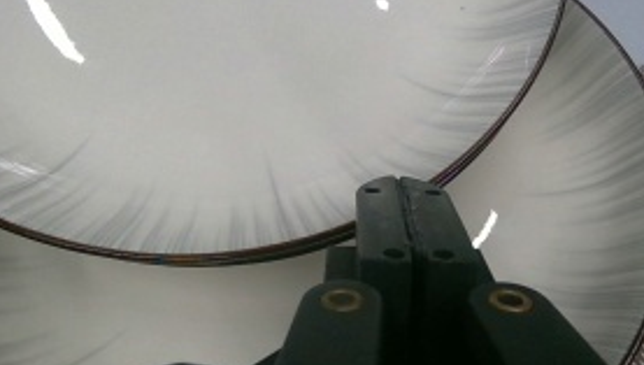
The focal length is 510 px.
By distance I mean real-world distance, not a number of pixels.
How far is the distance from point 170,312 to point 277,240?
0.102ft

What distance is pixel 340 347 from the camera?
0.061 metres

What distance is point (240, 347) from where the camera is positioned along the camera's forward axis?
4.60 inches

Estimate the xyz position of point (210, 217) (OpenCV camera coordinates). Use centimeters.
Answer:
(-3.0, 0.9, 13.7)

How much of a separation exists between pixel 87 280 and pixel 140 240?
1.6cm

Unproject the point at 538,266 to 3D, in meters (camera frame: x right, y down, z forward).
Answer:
(0.054, 0.021, 0.121)

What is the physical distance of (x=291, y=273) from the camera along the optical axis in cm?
12.8

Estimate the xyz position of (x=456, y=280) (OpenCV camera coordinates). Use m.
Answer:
(0.021, 0.015, 0.075)

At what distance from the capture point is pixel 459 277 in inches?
2.95

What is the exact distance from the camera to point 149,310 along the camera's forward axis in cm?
12.4

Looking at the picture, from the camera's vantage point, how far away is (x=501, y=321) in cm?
6.4

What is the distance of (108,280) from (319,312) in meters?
0.081

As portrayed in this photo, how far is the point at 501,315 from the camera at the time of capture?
0.065m

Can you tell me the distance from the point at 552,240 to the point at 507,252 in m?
0.012

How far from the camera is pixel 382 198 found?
0.327 feet

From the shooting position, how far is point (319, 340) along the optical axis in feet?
0.205
